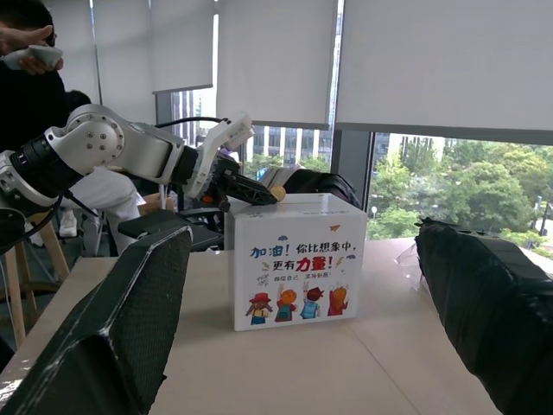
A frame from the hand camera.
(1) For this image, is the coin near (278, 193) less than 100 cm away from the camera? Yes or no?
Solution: yes
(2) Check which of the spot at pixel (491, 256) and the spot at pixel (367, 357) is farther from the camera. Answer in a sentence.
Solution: Given the spot at pixel (491, 256) and the spot at pixel (367, 357), the farther one from the lens is the spot at pixel (367, 357).
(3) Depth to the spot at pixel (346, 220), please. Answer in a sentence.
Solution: The spot at pixel (346, 220) sits 41.6 cm from the camera.
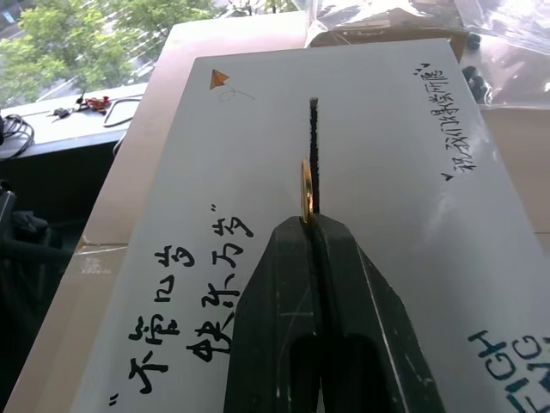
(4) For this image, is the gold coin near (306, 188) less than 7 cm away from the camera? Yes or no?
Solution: no
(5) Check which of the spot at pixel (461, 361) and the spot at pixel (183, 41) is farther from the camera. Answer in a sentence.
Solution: Given the spot at pixel (461, 361) and the spot at pixel (183, 41), the farther one from the lens is the spot at pixel (183, 41).
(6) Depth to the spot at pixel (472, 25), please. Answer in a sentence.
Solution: The spot at pixel (472, 25) sits 30.0 cm from the camera.
